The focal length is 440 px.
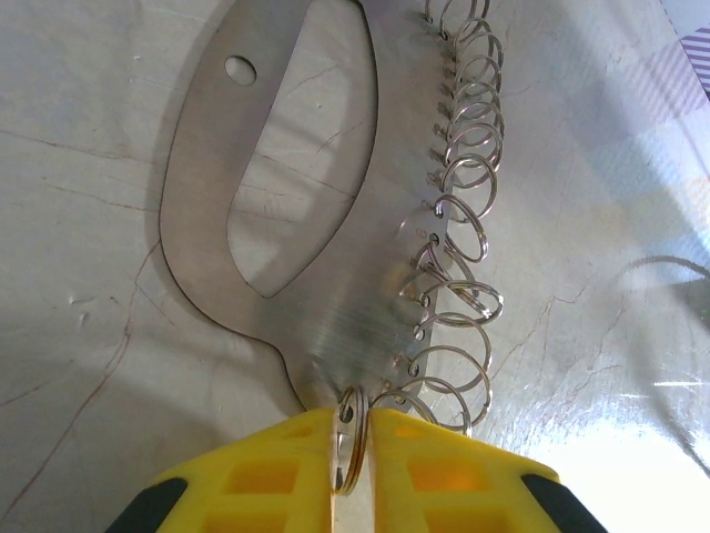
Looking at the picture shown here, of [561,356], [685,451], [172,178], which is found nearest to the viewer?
[172,178]

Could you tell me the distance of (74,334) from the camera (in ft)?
0.25

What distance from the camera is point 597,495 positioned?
0.16 meters

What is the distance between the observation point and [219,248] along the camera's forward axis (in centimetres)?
9.7

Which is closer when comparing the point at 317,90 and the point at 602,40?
the point at 317,90

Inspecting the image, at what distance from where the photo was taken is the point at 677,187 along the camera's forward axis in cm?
30.7

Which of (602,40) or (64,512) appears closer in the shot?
(64,512)

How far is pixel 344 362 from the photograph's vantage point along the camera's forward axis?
108 mm

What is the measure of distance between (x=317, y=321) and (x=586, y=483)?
129 mm

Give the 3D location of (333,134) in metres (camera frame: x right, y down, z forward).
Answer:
(-0.004, -0.038, 0.124)

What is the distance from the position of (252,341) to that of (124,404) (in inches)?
1.09

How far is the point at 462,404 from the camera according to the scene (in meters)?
0.13

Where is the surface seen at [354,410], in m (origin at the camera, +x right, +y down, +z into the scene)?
(0.001, 0.034, 0.105)

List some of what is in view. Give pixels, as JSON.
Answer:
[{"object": "keyring", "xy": [362, 442]}]

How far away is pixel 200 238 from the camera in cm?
9.4

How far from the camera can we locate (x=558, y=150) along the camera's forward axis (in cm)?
20.9

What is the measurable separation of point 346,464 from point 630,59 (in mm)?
350

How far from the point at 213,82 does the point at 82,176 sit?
3.9 centimetres
